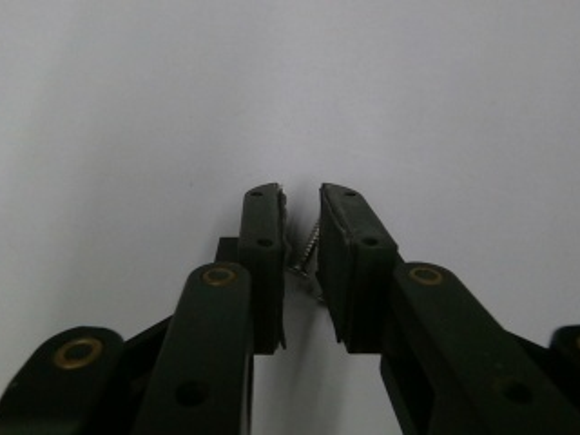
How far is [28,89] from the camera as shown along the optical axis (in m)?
0.114

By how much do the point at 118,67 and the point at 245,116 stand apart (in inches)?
1.66

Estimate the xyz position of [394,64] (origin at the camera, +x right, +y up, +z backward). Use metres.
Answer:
(0.034, 0.050, -0.129)

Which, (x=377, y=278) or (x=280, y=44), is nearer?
(x=377, y=278)

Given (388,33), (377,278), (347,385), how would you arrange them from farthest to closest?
(388,33) > (347,385) > (377,278)

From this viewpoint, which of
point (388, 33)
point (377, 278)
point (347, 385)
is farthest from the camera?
point (388, 33)

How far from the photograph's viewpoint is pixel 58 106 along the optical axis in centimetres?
11.5

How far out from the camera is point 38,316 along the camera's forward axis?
0.103 meters

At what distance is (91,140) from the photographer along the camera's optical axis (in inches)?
4.48

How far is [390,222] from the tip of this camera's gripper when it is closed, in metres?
0.026

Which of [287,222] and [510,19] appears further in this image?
[510,19]

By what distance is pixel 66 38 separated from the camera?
0.119 m

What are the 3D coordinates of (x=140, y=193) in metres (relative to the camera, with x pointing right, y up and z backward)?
(-0.043, 0.007, -0.112)

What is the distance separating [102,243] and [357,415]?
0.085m

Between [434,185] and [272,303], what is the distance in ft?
0.235

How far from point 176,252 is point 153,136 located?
0.117 feet

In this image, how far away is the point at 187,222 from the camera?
11.2 cm

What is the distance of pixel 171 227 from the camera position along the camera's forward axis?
0.112 m

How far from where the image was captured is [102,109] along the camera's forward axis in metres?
0.116

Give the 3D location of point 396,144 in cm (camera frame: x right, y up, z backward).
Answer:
(3.3, 2.3, -12.4)

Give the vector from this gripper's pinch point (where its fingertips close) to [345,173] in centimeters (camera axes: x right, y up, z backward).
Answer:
(1.1, 1.5, -0.8)

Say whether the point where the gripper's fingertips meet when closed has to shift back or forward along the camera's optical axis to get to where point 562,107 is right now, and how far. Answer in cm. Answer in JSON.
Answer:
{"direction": "forward", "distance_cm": 2.1}

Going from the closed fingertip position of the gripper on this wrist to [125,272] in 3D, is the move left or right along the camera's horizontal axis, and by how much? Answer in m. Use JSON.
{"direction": "left", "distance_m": 0.051}

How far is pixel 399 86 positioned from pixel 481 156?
34 mm

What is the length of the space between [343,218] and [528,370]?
44 mm

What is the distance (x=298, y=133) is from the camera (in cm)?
12.1

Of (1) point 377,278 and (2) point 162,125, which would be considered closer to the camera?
(1) point 377,278
